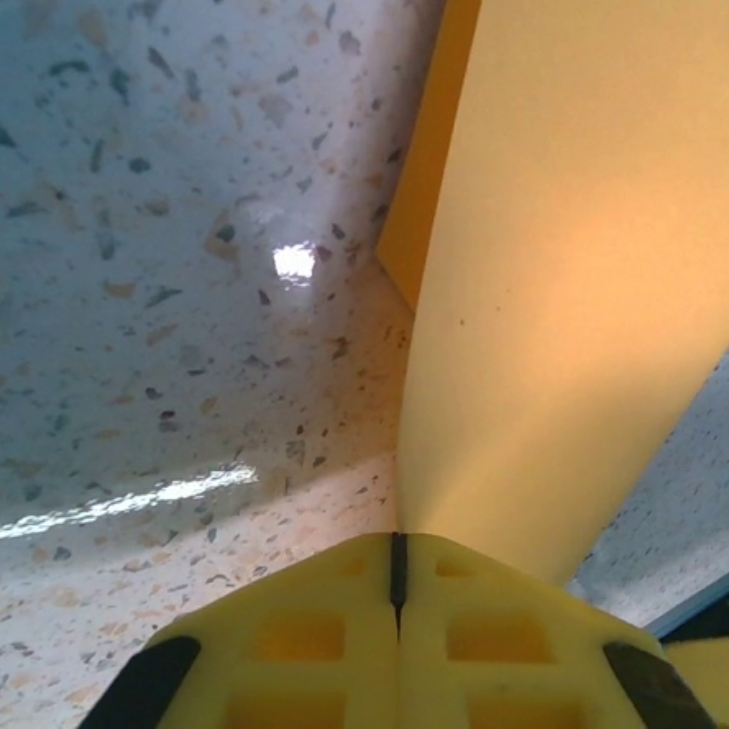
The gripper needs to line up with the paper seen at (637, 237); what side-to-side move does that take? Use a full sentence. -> The side-to-side move that centers the gripper on the paper seen at (637, 237) is 39mm to the right.
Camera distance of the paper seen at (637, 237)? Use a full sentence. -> Relative to the camera, the paper seen at (637, 237) sits at a depth of 105mm.
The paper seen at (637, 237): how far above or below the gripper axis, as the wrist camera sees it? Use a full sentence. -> The tool-frame vertical offset from the gripper line to the paper seen at (637, 237) comes out to 39mm up.
